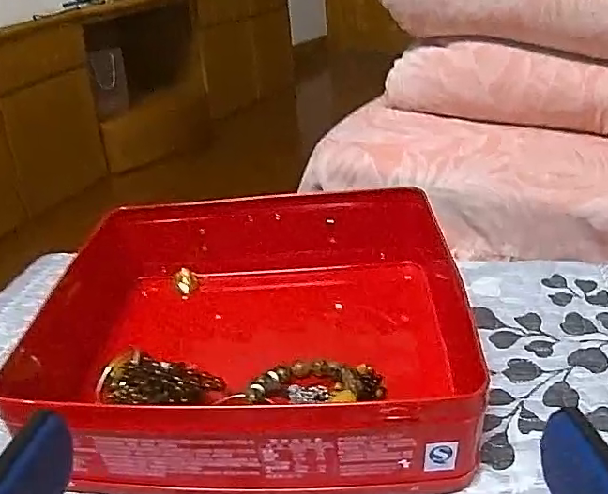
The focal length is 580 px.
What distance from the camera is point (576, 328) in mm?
365

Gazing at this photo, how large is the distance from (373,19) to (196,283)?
3730mm

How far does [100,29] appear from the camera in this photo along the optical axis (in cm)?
199.9

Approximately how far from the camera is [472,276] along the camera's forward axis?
433 millimetres

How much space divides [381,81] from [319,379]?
2912 millimetres

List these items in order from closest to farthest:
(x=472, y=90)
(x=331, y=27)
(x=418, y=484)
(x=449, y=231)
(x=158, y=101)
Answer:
1. (x=418, y=484)
2. (x=449, y=231)
3. (x=472, y=90)
4. (x=158, y=101)
5. (x=331, y=27)

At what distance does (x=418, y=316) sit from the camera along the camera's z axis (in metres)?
0.401

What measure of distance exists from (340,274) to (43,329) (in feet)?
0.761

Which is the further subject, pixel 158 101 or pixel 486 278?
pixel 158 101

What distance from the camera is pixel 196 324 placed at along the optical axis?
0.416 metres

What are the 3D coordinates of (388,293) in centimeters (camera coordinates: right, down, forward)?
(6.4, 3.5, 43.0)

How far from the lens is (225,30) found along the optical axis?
2.375 m

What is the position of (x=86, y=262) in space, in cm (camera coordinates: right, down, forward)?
(-15.4, 1.1, 39.0)

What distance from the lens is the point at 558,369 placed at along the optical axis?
332 mm

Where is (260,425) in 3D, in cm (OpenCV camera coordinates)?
(-1.9, 7.7, 24.3)

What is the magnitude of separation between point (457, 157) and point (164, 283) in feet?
1.664

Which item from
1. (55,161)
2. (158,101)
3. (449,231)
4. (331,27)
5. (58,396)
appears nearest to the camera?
(58,396)

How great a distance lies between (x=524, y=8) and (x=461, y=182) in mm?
308

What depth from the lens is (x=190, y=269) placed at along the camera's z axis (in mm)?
466

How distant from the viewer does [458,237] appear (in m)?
0.787

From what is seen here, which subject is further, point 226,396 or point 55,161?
point 55,161

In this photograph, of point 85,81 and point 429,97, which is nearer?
point 429,97

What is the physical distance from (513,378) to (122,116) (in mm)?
1872
